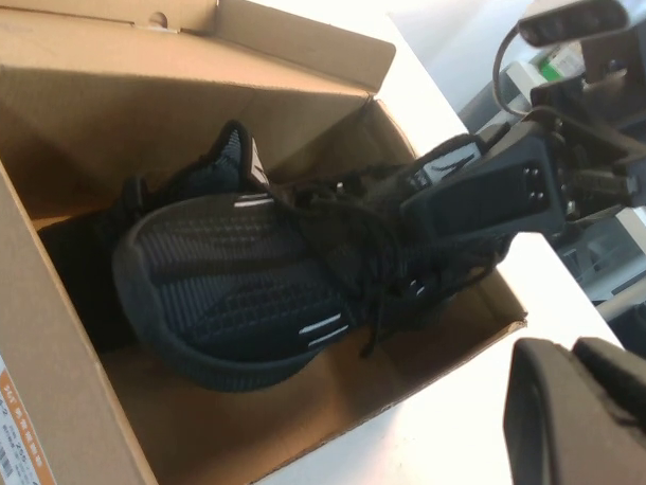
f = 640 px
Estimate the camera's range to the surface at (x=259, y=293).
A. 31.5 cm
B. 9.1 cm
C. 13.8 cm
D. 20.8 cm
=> A
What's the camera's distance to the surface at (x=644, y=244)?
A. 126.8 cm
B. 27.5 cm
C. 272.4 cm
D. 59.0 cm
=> A
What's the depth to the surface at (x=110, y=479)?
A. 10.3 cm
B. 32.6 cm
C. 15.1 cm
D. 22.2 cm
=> D
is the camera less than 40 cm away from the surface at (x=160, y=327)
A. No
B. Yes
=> B
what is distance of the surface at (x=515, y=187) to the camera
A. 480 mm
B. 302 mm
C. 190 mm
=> B
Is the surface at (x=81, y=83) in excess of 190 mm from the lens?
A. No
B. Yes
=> B
